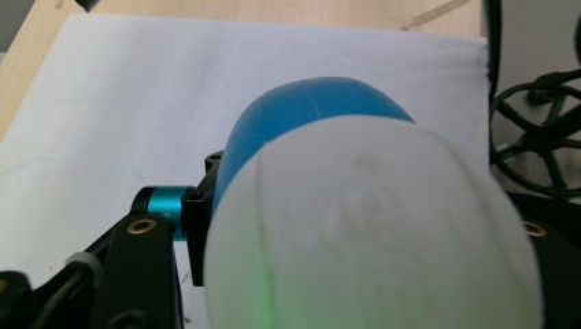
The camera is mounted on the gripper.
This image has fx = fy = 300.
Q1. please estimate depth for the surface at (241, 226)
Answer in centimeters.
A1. around 6.9 centimeters

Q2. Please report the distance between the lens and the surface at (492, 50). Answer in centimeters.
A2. around 27.3 centimeters

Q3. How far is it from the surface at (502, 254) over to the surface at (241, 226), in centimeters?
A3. around 5.8 centimeters

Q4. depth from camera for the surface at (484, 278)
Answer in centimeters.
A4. around 6.1 centimeters

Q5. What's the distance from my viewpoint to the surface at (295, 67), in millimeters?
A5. around 327 millimeters

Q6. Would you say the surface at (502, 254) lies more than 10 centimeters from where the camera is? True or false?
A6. false

